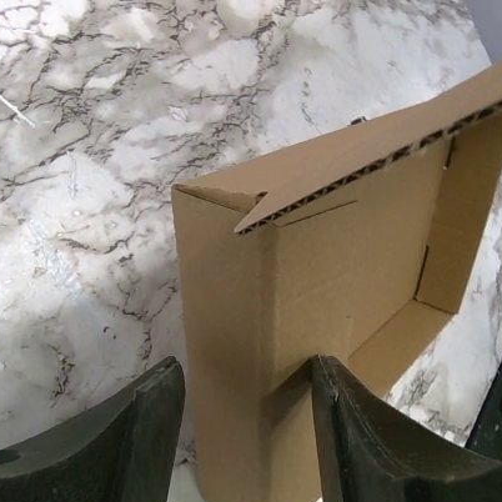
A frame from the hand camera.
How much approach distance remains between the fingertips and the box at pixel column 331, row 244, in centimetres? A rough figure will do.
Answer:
2
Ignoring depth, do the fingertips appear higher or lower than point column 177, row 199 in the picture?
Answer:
lower
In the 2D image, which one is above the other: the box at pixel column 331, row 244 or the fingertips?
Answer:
the box at pixel column 331, row 244
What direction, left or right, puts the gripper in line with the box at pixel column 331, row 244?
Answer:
right
